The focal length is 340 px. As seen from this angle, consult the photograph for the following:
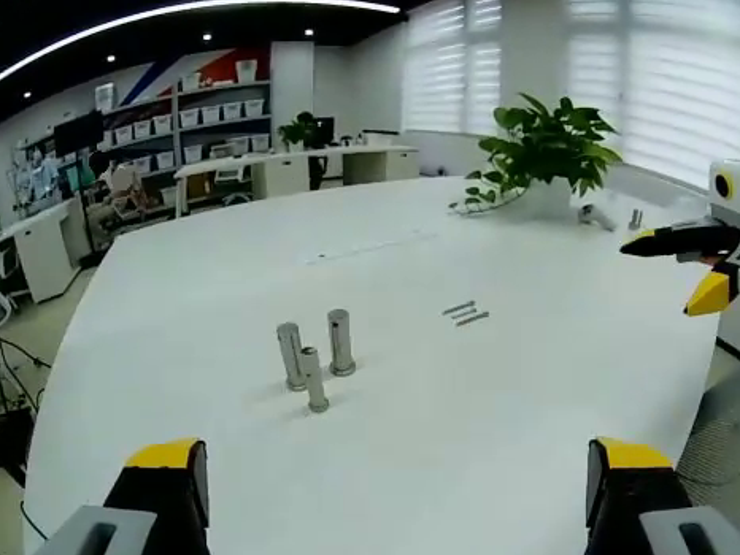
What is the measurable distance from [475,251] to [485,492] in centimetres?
47.8

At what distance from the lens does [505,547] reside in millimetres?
151

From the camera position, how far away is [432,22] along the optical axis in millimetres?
3163

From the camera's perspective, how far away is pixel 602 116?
183.9 centimetres

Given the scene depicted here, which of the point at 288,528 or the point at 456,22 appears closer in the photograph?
the point at 288,528

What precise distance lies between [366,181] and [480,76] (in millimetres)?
1707

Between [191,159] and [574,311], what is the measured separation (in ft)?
17.09

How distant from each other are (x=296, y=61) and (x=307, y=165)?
10.126 ft

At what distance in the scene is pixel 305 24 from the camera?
4144mm

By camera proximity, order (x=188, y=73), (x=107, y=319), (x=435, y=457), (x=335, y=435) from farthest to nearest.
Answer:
(x=188, y=73), (x=107, y=319), (x=335, y=435), (x=435, y=457)

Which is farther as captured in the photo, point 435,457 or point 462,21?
point 462,21

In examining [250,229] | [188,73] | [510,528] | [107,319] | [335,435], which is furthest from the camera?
[188,73]

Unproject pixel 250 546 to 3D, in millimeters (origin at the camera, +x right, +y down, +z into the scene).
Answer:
(-83, 174, 158)

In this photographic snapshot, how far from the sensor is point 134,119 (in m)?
3.66

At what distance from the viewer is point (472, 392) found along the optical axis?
289 mm

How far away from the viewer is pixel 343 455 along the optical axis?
23.2 centimetres

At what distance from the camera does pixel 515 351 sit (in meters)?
0.34

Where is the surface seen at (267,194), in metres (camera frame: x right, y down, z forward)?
(-0.923, -0.753, 2.870)

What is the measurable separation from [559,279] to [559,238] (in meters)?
0.25

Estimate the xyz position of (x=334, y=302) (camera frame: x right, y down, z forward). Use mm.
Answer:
(-48, 33, 449)

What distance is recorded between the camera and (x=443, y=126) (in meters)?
3.46

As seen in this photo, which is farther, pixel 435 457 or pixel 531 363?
pixel 531 363

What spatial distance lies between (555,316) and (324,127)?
367.1 centimetres
